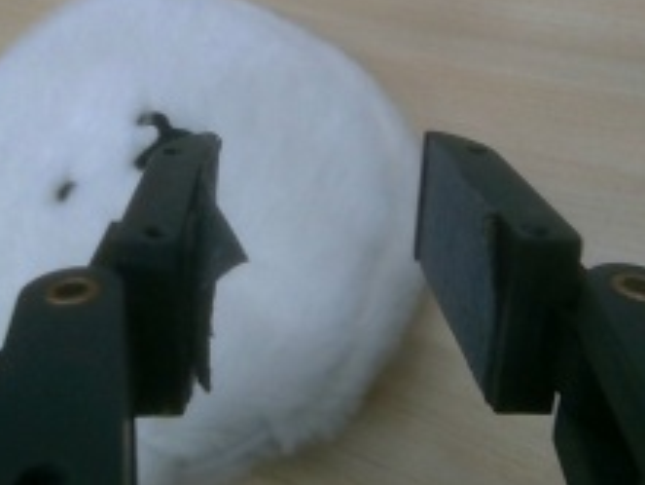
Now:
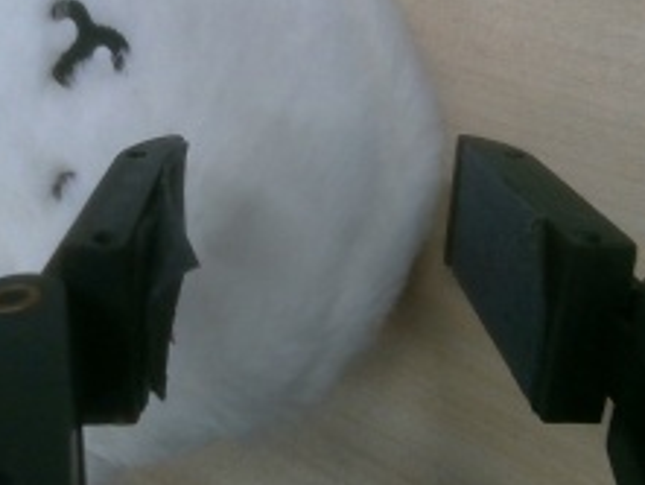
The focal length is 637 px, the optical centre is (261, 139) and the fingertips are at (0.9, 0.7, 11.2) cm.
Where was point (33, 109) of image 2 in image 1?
[118, 185]
